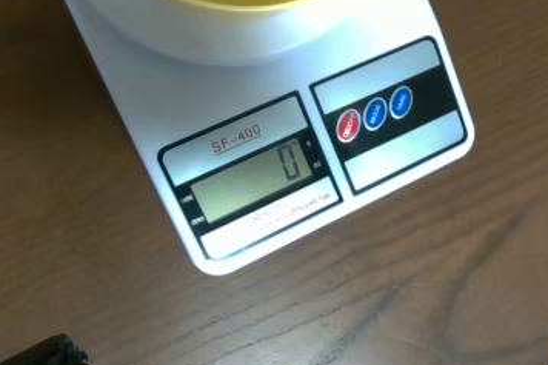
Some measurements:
[request] Can you confirm whether the display is narrower than 4 centimetres?
(1) Yes
(2) No
[reply] 1
[request] For the display to reach the scale at (293,110), which vertical direction in the image does it need to move?
(1) down
(2) up
[reply] 2
